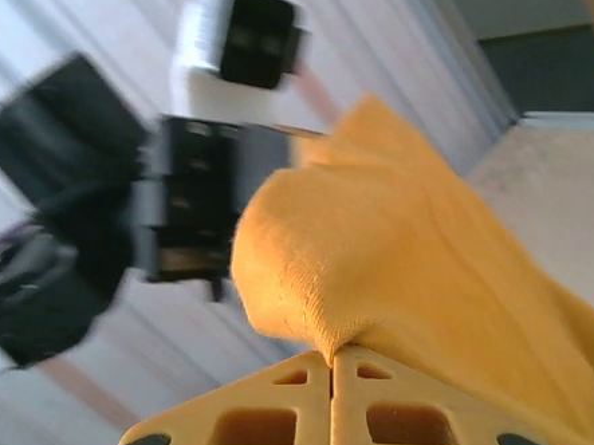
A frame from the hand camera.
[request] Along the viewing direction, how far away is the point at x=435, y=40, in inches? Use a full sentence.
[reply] From where the picture was taken, the point at x=435, y=40 is about 33.0 in away.
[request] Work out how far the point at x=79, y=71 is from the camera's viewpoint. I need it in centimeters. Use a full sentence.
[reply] The point at x=79, y=71 is at a depth of 26.3 cm.
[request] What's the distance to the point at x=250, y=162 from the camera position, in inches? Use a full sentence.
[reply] The estimated depth of the point at x=250, y=162 from the camera is 8.0 in.
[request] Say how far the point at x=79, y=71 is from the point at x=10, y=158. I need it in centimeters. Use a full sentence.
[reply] The point at x=79, y=71 and the point at x=10, y=158 sit about 5.6 cm from each other.
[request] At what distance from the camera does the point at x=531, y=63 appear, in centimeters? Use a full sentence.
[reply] The point at x=531, y=63 sits 262.5 cm from the camera.
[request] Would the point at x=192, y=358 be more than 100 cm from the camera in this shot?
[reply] No.
